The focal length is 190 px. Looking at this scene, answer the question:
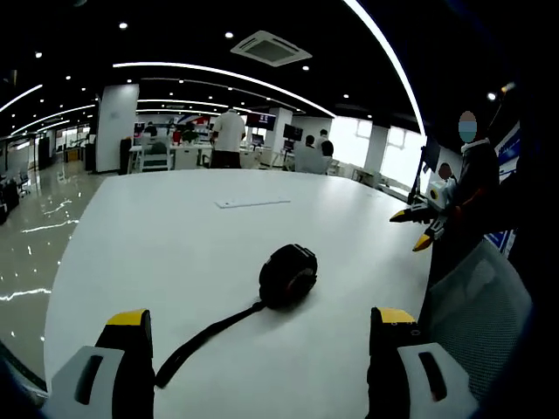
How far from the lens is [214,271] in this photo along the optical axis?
300mm

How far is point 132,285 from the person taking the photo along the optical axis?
0.734 feet

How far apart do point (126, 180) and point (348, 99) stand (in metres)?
5.663

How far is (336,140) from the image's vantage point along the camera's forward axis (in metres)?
6.015

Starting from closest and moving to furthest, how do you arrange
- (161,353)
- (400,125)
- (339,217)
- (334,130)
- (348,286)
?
(161,353) → (348,286) → (339,217) → (400,125) → (334,130)

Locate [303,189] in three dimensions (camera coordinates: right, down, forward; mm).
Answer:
(168, -156, 908)

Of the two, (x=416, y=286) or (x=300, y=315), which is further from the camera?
(x=416, y=286)

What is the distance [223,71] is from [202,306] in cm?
482.0

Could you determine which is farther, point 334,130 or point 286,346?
point 334,130

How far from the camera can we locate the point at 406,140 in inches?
158.65

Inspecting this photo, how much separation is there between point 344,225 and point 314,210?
128 millimetres

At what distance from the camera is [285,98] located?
5.255 m

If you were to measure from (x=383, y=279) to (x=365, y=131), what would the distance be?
6.438m

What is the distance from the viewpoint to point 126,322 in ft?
0.225

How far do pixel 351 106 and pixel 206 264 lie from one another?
6149 mm

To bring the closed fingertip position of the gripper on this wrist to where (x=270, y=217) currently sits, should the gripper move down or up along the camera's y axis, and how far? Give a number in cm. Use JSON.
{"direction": "up", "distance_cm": 6.8}

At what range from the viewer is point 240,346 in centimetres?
18.6

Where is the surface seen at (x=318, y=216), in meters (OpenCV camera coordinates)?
(0.162, -0.014, 0.605)

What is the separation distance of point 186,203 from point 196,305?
1.273 ft

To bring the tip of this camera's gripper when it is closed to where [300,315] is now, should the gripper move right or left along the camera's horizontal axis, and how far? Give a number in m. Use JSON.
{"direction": "right", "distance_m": 0.042}

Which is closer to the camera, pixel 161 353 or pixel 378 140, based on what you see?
pixel 161 353

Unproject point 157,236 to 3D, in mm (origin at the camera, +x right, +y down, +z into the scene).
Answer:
(-248, 33, 355)

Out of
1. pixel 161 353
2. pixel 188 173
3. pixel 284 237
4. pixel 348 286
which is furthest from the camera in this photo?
pixel 188 173

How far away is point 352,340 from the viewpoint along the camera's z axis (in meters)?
0.203

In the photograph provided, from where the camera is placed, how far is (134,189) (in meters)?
0.589

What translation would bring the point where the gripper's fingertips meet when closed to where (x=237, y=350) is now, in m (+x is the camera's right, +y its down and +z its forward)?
(-0.043, 0.096, 0.064)

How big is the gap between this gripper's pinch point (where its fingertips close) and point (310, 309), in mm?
169
